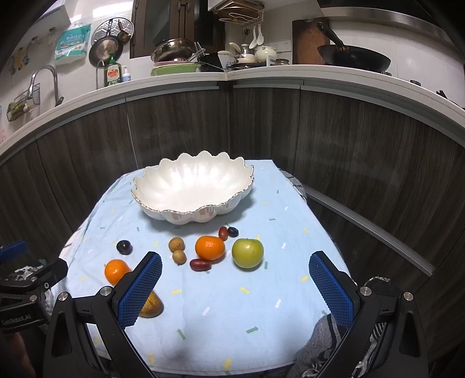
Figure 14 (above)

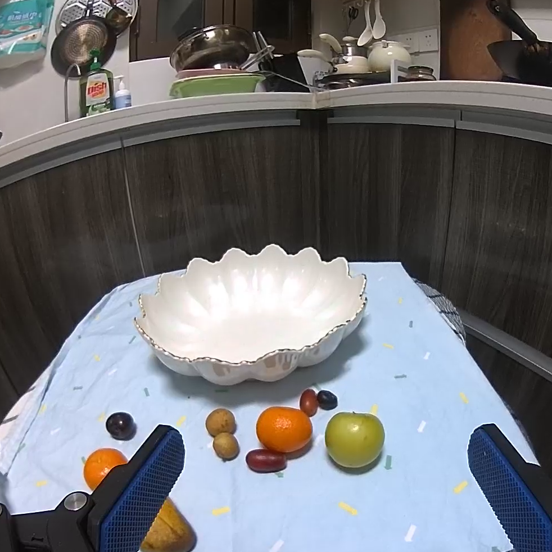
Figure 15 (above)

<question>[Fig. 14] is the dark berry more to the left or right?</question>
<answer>left</answer>
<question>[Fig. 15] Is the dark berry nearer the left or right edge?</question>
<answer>left</answer>
